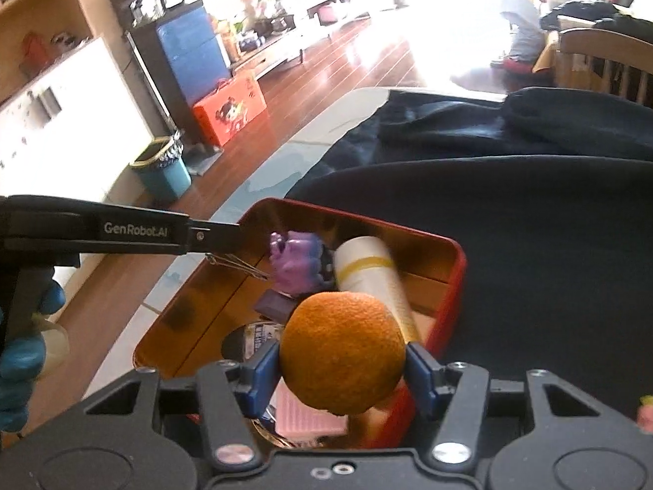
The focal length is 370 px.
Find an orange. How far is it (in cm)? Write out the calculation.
Location: (342, 345)
Opposite edges: (279, 353), (404, 353)
Apparent span = 404 - 279 = 125 px
Actual span ≈ 4.4 cm
Depth = focal length * actual span / apparent span = 370 * 4.4 / 125 = 13.0 cm
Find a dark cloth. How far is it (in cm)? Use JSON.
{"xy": [594, 216], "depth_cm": 28.5}
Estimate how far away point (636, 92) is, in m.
0.67
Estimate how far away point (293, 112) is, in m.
2.22
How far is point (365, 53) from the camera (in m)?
2.79
